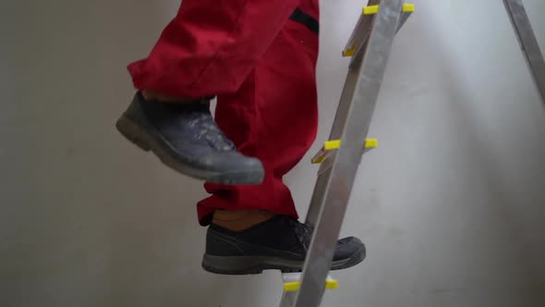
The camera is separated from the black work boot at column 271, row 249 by 81.1 centimeters.
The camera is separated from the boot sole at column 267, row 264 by 82.5 centimeters.
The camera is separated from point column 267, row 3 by 65.0 centimeters.
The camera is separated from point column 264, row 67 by 77.7 centimeters.
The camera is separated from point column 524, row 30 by 89.3 centimeters.
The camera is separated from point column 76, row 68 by 112.3 centimeters.
